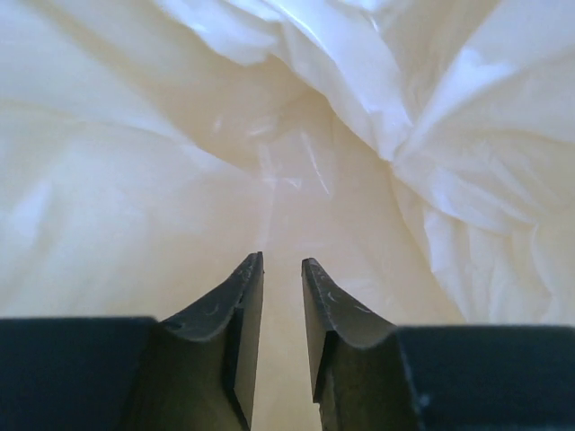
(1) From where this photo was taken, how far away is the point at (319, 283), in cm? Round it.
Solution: Seen from the camera, the point at (319, 283) lies at a depth of 11 cm.
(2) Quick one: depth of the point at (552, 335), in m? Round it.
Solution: The camera is separated from the point at (552, 335) by 0.03 m.
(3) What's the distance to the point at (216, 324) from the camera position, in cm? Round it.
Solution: From where the picture was taken, the point at (216, 324) is about 8 cm away.
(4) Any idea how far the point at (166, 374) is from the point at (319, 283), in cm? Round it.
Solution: The direct distance between the point at (166, 374) and the point at (319, 283) works out to 7 cm.
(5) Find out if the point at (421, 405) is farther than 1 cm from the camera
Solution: Yes
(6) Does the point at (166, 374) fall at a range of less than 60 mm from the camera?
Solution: Yes
